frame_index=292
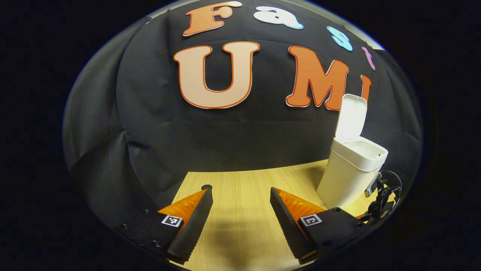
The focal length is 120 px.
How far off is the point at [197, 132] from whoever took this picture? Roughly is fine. 20 inches
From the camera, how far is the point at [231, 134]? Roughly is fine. 20 inches
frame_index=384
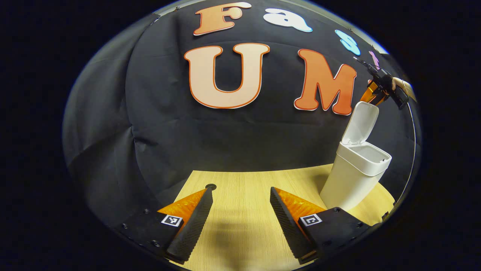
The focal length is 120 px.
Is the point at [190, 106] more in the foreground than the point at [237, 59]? nope
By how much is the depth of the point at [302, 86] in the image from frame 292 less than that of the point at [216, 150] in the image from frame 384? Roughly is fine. 6 inches
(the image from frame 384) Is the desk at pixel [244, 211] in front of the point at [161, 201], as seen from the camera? yep
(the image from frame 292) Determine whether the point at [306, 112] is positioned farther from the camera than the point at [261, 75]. yep
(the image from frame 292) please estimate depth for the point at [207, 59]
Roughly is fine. 14 inches
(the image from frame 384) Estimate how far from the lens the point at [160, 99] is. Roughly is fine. 16 inches
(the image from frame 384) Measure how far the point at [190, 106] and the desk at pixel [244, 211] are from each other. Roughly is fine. 21 inches
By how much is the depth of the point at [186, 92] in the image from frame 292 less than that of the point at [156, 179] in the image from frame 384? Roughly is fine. 3 inches
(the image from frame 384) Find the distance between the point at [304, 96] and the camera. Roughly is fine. 17 inches
